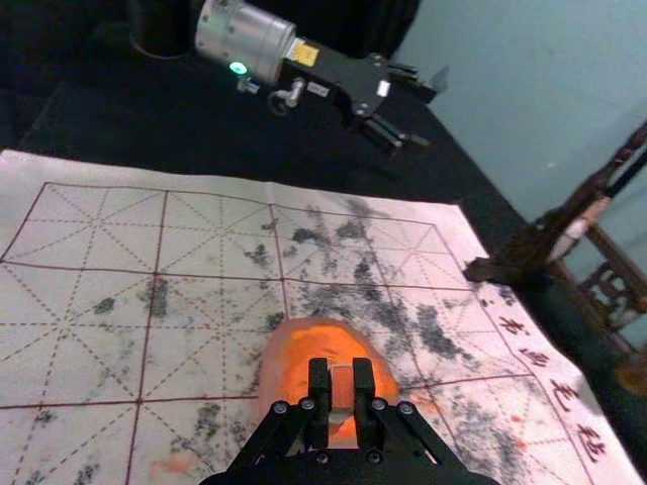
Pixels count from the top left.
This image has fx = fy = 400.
Which one is less deep in the scene, the block located at x=343, y=390 or the point at x=585, y=210?
Answer:
The block located at x=343, y=390.
Which one is less deep in the scene, the point at x=235, y=96 or the point at x=559, y=317?
Answer:
The point at x=559, y=317.
Which one is less deep in the scene, the point at x=429, y=236 or the point at x=148, y=49?
Answer:
The point at x=148, y=49.
Quick check: how far is the point at x=148, y=49 from the block located at x=343, y=390? Round it.
Answer:
Looks like 13 in.
Any idea how far the point at x=235, y=96 is from the point at x=585, y=210? Round it.
Answer:
18 in
How far away from the viewer does the point at x=168, y=147 sit? Round it.
Answer:
It's 17 in away.
Range to the point at x=552, y=325? Round it.
Answer:
Roughly 15 in from the viewpoint.
Please give distance of the point at x=559, y=317 from the point at x=168, y=147. Round it.
Answer:
17 in or so.
